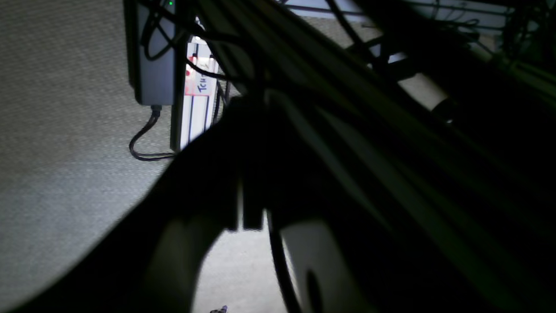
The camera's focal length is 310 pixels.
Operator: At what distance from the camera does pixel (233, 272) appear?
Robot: about 1025 millimeters
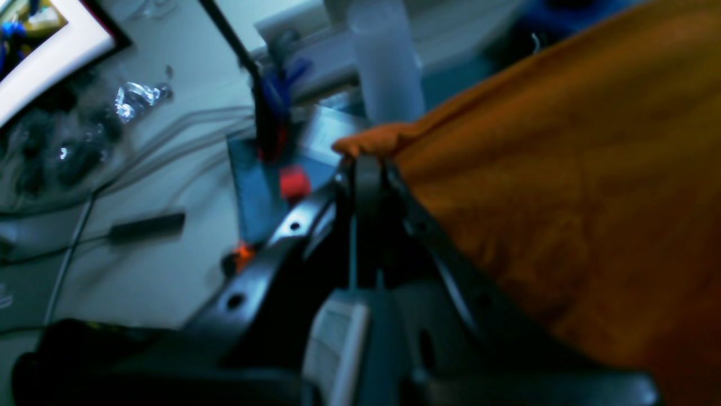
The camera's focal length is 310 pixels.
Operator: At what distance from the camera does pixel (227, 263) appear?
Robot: about 381 millimeters
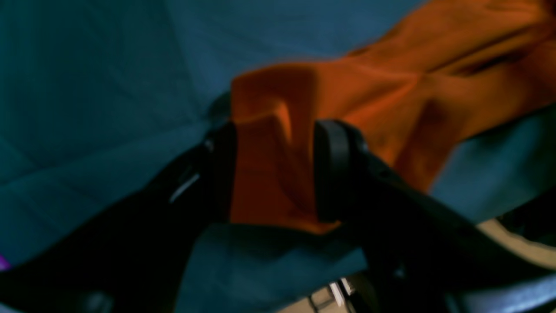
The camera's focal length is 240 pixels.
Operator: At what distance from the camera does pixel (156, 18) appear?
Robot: about 197 millimeters
